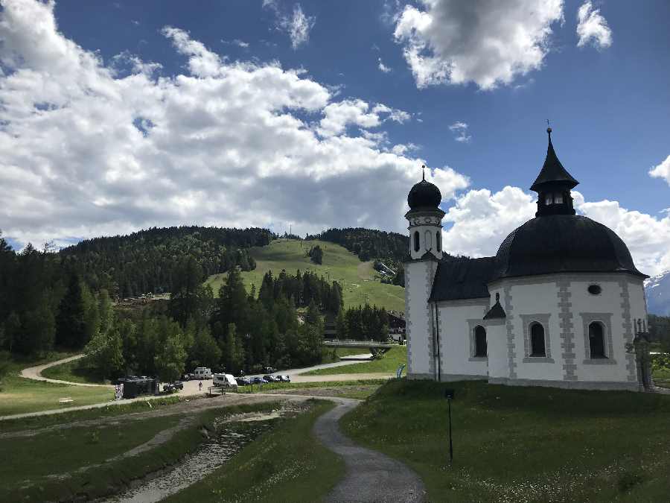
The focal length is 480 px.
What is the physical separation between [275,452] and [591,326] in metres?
25.9

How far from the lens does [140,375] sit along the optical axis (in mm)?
79750

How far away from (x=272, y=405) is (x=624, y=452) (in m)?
41.4

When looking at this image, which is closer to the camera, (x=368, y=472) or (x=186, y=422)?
(x=368, y=472)

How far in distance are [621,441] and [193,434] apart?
31.0 meters

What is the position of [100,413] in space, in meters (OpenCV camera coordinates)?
(-23.63, 16.26, 48.09)

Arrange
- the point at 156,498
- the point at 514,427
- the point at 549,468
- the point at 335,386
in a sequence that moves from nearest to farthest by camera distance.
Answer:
the point at 549,468, the point at 156,498, the point at 514,427, the point at 335,386

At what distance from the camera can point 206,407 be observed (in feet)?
175

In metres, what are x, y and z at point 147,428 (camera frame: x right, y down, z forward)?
(-15.93, 14.95, 40.50)

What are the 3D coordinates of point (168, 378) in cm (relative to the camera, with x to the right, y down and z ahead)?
(-2596, 1986, 7456)

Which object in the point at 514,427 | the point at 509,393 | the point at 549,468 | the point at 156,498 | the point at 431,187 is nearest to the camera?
the point at 549,468

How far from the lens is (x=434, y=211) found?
172ft

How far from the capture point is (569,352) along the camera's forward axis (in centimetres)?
3688

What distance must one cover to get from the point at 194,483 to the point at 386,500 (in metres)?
14.8

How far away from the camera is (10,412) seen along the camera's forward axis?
4606 centimetres

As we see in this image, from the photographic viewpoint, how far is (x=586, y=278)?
37375mm

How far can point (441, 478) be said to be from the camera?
69.3 ft

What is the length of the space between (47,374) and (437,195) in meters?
66.9

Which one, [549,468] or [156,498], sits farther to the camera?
[156,498]

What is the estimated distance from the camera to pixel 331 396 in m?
63.8

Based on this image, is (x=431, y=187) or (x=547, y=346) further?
(x=431, y=187)

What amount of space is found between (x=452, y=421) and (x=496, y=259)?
17213 mm

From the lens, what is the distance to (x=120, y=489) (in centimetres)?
2720
